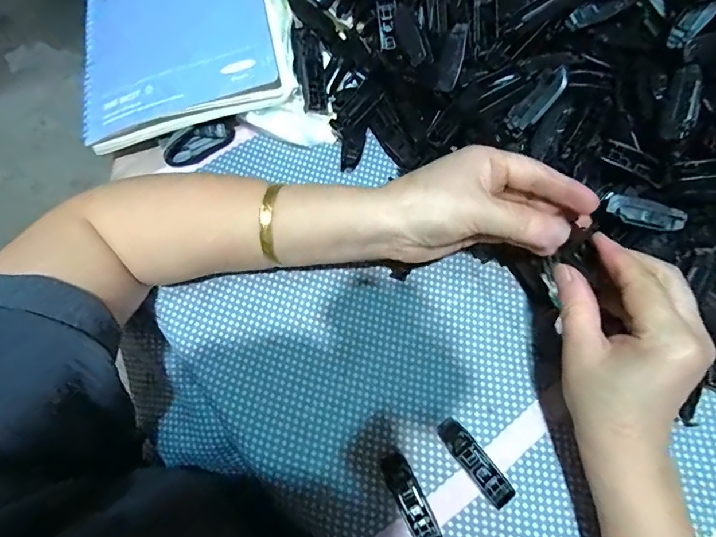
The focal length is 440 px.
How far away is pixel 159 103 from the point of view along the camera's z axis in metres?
0.350

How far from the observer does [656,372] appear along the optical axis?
0.707 ft

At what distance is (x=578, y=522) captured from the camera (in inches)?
10.99

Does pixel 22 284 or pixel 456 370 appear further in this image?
pixel 456 370

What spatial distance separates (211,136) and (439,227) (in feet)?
0.763

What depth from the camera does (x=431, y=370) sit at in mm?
313

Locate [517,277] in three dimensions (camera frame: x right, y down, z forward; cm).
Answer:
(12.0, 0.7, 33.2)

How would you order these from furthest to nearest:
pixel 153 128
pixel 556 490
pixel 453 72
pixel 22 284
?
pixel 153 128 → pixel 453 72 → pixel 556 490 → pixel 22 284

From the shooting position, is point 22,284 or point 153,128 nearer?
point 22,284

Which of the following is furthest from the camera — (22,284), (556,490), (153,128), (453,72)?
(153,128)

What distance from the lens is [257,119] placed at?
36.3 cm

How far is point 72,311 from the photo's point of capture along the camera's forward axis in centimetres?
24.6

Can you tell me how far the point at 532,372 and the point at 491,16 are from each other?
0.258 m

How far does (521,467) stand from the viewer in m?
0.289

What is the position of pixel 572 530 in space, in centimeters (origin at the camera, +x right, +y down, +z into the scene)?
(13.5, 16.5, 27.7)

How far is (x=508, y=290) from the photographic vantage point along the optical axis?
330 mm

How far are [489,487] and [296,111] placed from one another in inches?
12.36

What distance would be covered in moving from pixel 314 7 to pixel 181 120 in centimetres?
15.4

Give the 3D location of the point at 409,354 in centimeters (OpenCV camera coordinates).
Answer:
(3.8, 6.2, 31.8)

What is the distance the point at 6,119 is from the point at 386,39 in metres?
1.842

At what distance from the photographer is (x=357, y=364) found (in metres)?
0.316

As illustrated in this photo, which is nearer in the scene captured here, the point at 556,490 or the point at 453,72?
the point at 556,490

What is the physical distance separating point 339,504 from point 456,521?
0.247 ft
